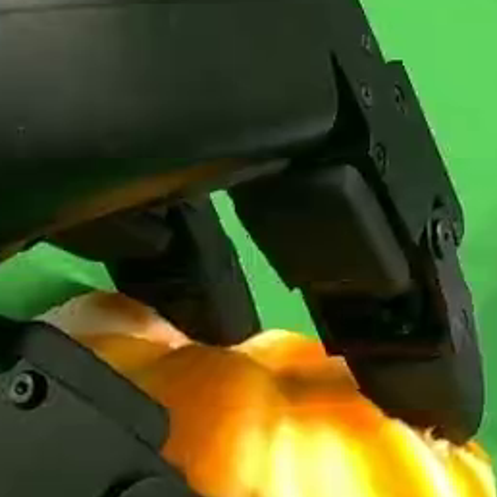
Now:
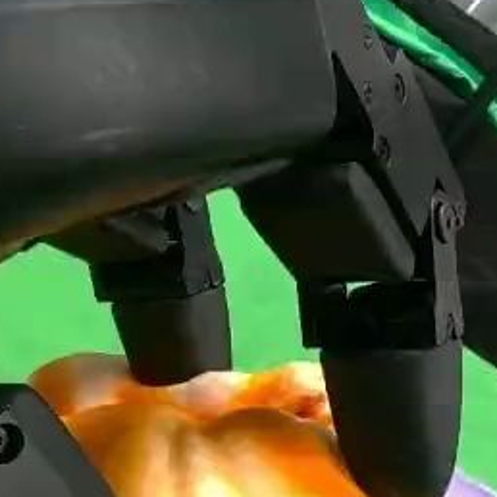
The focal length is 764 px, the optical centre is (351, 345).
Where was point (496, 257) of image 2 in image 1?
out of view
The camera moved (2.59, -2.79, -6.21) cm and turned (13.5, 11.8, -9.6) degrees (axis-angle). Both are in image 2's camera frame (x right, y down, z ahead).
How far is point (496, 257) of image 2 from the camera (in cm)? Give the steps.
Match in image 1: out of view, so can't triangulate
Depth by eye ~ 97.2 cm
